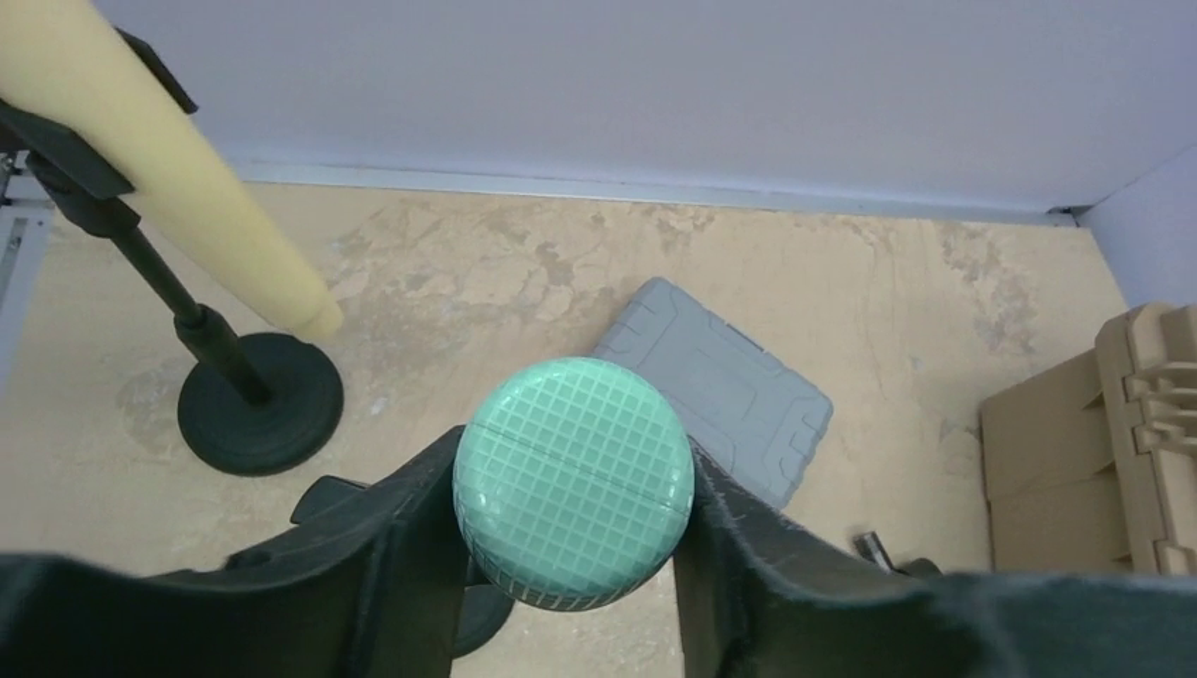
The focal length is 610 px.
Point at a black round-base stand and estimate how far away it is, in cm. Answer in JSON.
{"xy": [251, 438], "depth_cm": 42.6}
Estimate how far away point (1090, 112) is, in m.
0.609
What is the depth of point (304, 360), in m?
0.458
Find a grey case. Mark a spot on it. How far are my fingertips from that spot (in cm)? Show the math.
Where the fingertips would meet: pixel (575, 444), depth: about 14.8 cm
Grey case: pixel (754, 413), depth: about 49.4 cm
Ahead = object depth - fingertip depth = 49.4 - 14.8 = 34.6 cm
Right of the fingertips: about 12.7 cm
Down from the fingertips: about 3.2 cm
Total distance = sqrt(ahead^2 + right^2 + down^2) = sqrt(34.6^2 + 12.7^2 + 3.2^2) = 37.0 cm
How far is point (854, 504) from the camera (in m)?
0.537
